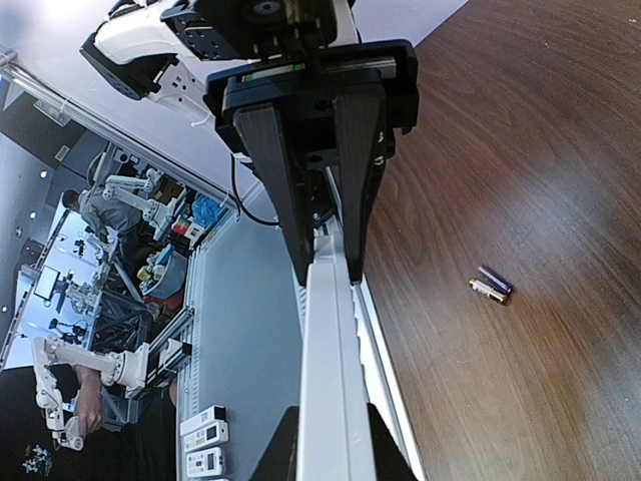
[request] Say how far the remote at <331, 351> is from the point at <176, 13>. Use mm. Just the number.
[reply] 256
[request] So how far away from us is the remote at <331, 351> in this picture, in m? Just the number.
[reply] 0.08
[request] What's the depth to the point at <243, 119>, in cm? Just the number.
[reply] 13
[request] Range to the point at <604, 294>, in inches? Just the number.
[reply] 9
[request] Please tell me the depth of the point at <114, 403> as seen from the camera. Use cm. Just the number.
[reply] 239
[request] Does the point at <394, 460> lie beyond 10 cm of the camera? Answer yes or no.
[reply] No
